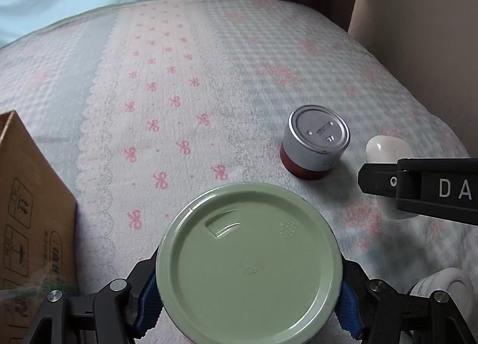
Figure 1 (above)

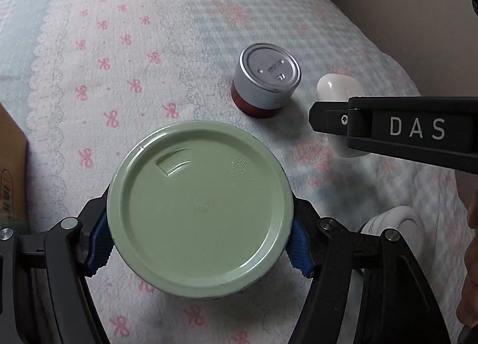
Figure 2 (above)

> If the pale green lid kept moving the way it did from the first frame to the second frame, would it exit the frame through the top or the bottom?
the top
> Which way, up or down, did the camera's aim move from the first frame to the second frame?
down
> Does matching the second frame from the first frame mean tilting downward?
yes
